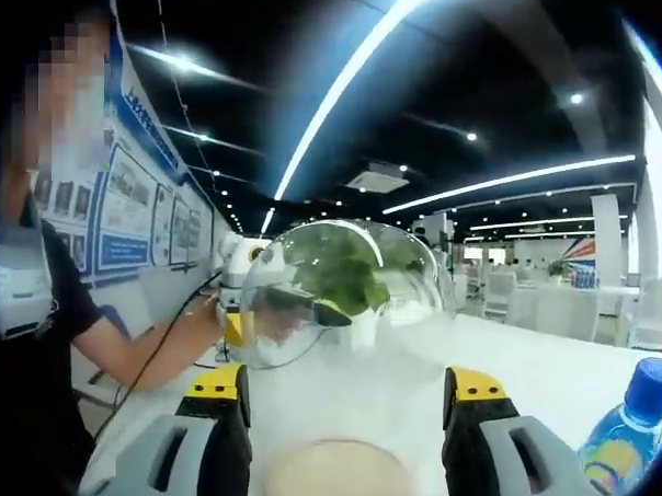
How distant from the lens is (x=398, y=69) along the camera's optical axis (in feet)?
5.780

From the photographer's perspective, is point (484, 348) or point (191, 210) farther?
point (191, 210)

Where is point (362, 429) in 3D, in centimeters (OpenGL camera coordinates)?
(4.1, -26.7, -26.2)

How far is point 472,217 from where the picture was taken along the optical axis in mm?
4440

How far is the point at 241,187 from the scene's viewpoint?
487.1 centimetres

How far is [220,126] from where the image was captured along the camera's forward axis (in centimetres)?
282.2

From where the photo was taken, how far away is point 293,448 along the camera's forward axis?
0.208 metres

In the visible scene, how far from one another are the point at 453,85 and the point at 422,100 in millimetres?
434

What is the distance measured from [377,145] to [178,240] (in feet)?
11.742

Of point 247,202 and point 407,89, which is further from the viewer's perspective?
point 247,202

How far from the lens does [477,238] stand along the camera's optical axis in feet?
14.086

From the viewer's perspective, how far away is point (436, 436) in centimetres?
22.4

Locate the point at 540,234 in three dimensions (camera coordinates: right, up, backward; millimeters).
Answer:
(4448, 344, -3435)

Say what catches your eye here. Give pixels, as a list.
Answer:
- cover [338, 288]
- bottle [628, 437]

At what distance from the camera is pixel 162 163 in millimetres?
2490

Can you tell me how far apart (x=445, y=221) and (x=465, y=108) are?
2567 mm

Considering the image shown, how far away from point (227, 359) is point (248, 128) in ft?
10.892

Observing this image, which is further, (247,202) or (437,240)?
(247,202)
